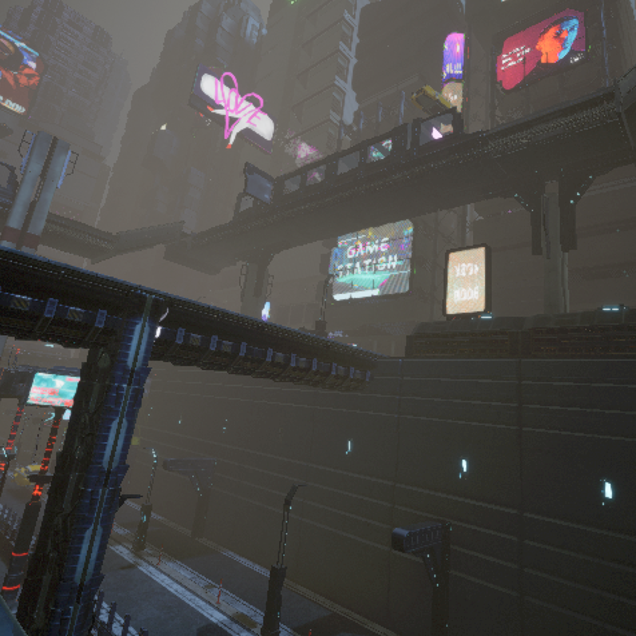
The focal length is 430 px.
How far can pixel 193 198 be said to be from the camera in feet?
251

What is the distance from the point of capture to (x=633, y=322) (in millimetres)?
15691

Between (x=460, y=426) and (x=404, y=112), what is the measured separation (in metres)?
35.1

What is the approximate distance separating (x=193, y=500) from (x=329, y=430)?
1387 centimetres

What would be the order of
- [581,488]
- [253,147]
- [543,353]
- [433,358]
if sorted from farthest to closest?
[253,147] → [433,358] → [543,353] → [581,488]

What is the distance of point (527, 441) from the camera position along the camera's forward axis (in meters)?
17.1

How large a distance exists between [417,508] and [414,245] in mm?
22585

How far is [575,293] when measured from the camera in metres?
26.6

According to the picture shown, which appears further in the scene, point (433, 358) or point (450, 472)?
point (433, 358)

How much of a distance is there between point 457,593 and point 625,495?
25.5ft

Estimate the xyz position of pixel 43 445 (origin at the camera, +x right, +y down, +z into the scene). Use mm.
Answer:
(-34011, 15633, 57142)

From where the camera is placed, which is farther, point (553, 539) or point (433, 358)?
point (433, 358)

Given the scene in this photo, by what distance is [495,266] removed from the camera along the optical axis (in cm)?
3086

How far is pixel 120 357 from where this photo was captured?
553 inches

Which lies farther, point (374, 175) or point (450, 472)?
point (374, 175)

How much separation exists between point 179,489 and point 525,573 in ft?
83.6

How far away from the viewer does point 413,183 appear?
26.1 metres

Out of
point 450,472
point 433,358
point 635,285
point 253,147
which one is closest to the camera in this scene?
point 450,472

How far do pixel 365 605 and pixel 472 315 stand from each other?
582 inches

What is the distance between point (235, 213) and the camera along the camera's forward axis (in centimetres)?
3893

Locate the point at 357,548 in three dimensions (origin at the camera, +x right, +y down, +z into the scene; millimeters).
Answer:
(2003, 11171, 21620)

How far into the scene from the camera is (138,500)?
37725 millimetres

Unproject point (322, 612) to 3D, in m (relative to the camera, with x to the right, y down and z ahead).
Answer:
(0.30, 13.53, 20.79)
